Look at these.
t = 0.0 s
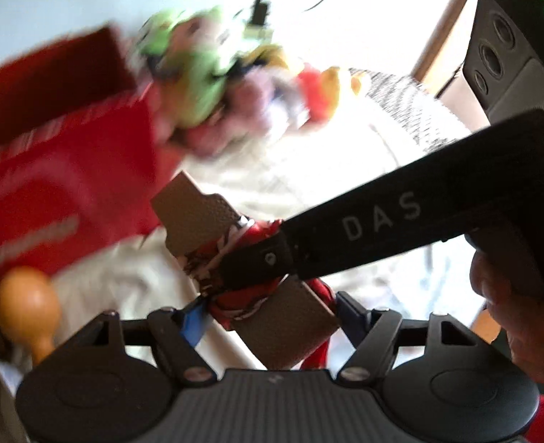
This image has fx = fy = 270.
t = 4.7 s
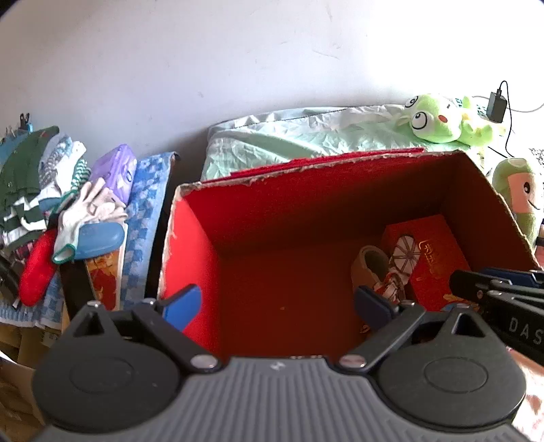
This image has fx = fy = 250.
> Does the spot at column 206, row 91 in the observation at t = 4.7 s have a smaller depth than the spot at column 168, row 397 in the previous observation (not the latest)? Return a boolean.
false
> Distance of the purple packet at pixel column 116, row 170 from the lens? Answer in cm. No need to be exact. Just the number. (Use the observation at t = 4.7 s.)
41
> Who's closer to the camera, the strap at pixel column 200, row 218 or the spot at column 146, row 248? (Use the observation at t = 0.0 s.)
strap at pixel column 200, row 218
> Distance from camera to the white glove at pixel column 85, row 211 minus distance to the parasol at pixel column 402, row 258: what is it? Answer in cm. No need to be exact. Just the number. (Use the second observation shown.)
12
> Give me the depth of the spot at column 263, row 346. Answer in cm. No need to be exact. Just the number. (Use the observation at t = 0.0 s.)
11
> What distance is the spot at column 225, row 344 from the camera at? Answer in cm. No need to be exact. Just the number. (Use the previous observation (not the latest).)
18
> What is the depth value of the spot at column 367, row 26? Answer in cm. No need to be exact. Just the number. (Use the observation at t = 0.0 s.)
77
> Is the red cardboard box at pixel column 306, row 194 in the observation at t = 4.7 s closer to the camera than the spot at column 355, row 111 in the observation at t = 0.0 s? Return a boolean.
true
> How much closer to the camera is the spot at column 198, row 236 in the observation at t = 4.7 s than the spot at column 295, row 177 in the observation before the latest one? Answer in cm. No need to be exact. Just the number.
5
